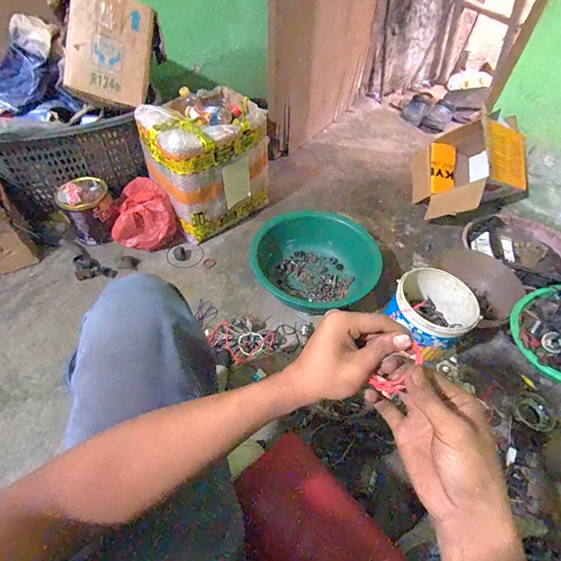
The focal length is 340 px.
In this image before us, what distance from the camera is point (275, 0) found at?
1018mm

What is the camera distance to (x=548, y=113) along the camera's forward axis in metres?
1.040

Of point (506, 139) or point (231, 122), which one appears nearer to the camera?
point (231, 122)

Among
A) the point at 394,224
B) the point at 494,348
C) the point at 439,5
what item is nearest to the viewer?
the point at 494,348

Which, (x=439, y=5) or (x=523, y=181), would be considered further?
(x=439, y=5)

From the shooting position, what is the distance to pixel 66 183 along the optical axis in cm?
103.8

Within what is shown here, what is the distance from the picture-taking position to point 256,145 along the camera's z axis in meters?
1.013

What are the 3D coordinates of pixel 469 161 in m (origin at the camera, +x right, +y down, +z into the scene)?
(0.673, -0.422, 1.226)

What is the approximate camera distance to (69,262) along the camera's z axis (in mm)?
1021

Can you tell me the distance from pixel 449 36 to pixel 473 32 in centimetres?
29.7

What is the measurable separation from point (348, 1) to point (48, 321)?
1.459 m

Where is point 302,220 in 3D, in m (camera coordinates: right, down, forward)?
(0.067, -0.184, 1.055)

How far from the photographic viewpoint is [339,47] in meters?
1.362

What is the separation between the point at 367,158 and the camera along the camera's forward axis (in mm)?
1457

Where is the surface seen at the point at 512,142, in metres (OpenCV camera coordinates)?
(0.748, -0.444, 1.110)

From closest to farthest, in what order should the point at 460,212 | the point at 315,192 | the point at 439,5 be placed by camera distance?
the point at 460,212 < the point at 315,192 < the point at 439,5

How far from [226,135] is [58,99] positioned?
0.579m

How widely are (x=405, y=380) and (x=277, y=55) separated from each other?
1.190m

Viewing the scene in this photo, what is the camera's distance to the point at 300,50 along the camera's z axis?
119.9 centimetres

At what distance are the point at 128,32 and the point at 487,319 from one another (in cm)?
120.4

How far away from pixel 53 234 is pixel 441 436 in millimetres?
1179

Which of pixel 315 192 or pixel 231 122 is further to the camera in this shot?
pixel 315 192

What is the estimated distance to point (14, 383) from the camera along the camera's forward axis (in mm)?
830
